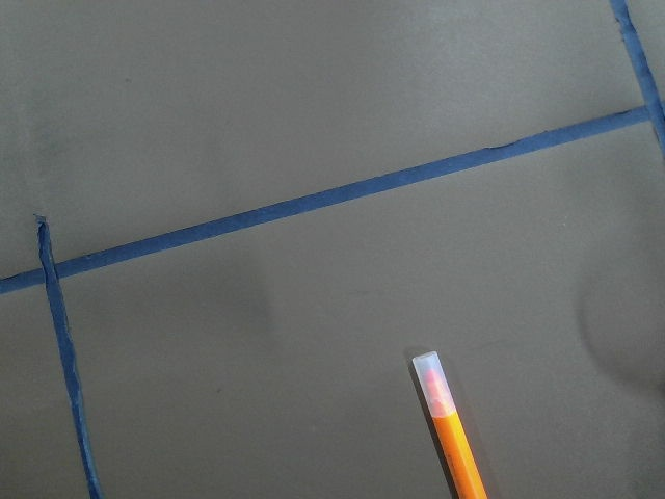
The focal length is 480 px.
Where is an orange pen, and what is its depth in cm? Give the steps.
Pixel: (437, 394)
Opposite edges: (436, 432), (461, 424)
Size in the image = sqrt((461 - 436)**2 + (432 - 424)**2) = 26 px
Real size ~ 1.6 cm
Distance from the camera = focal length * real size / size in the image = 480 * 1.6 / 26 = 29.5 cm
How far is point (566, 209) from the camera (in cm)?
30.5
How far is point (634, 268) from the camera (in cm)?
30.1
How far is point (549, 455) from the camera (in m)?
0.294
